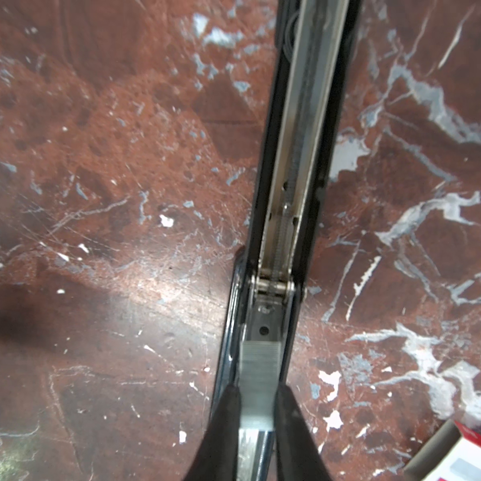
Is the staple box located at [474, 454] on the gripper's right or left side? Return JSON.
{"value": "right"}
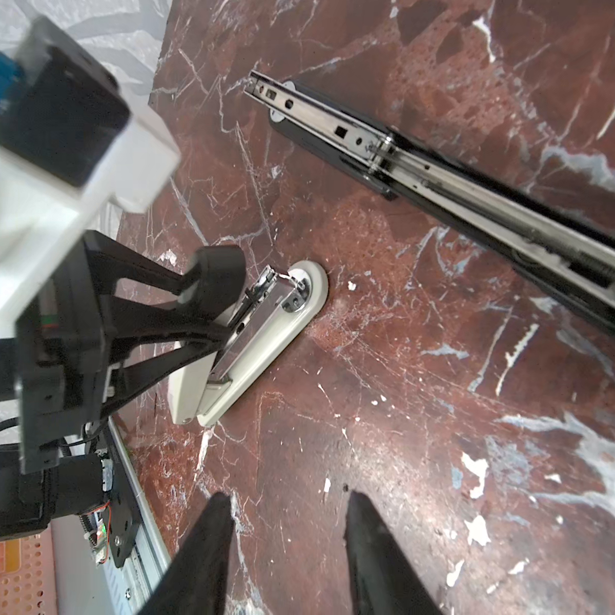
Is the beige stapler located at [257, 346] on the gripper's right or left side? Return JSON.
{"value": "left"}
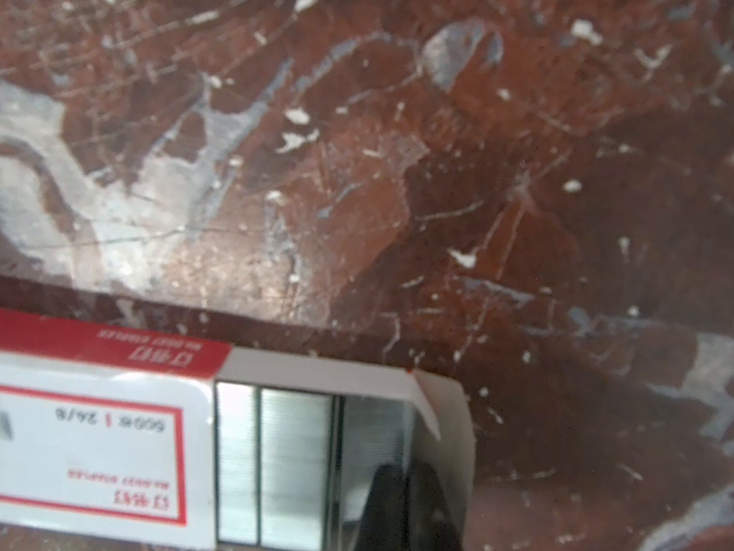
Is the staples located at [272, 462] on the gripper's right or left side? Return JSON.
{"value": "left"}
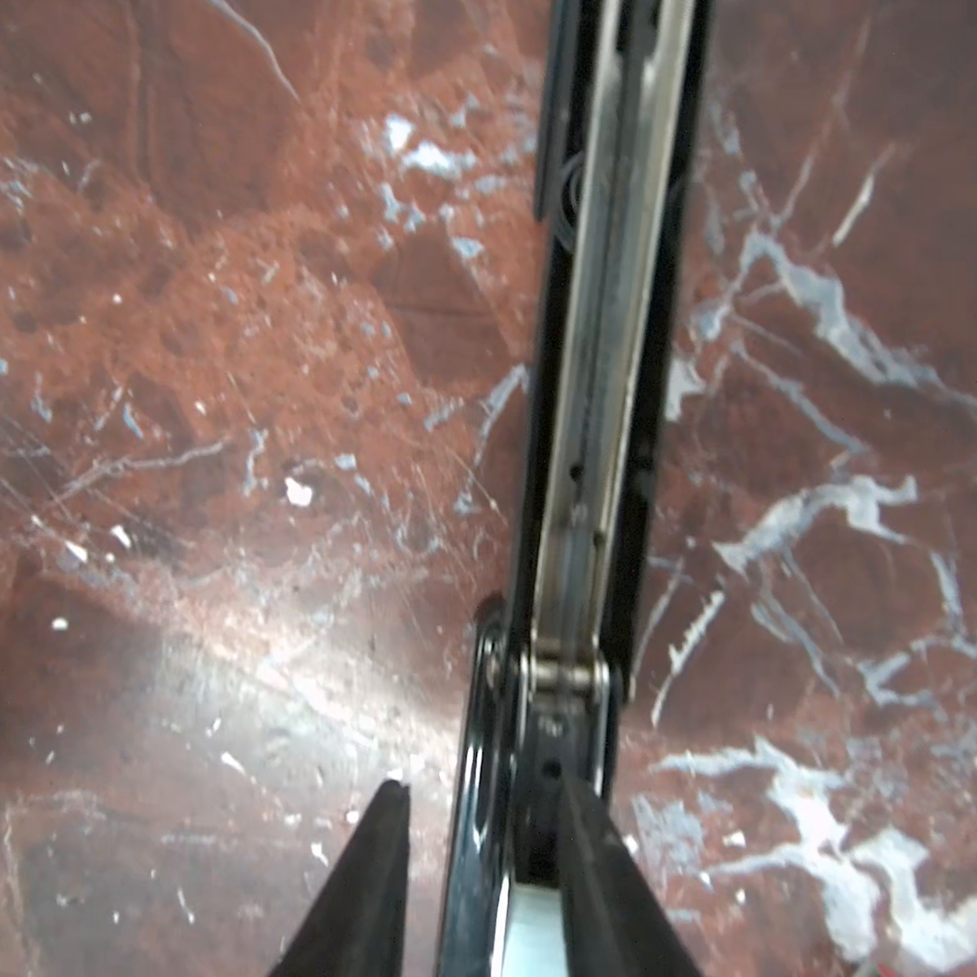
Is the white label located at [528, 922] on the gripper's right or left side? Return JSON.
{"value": "right"}
